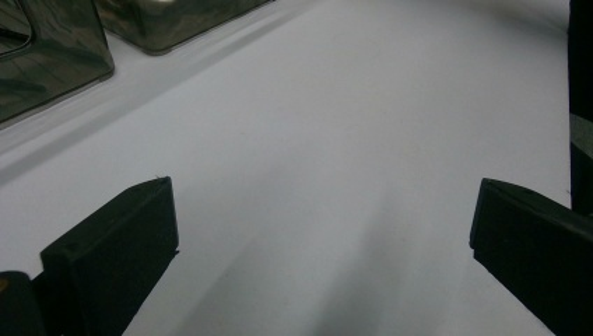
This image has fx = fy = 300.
Which is at less depth: point (530, 262) or point (344, 301)?
Answer: Point (530, 262) sits closer.
Judging by depth only, is point (460, 143) nearer to the viewer than point (529, 62)? Yes or no?
Answer: Yes
What's the depth to point (560, 52)? Measure in metres.
Answer: It's 0.303 meters away.
Along the viewing direction, how far away is point (21, 74)? Measure in metres.
Answer: About 0.143 meters from the camera.
How far are point (529, 62) and point (530, 262) from each other? Measure in metres.
Answer: Estimated: 0.296 meters.
What distance is point (358, 217) from the camera at? Measure in metres.
Answer: I'd estimate 0.148 meters.
How much distance lies between point (21, 74) and point (358, 217), point to point? Measure in metres.
Answer: Straight line: 0.175 meters.
How far from point (460, 143) is point (344, 301)? Measure in metres.
Answer: About 0.132 meters apart.
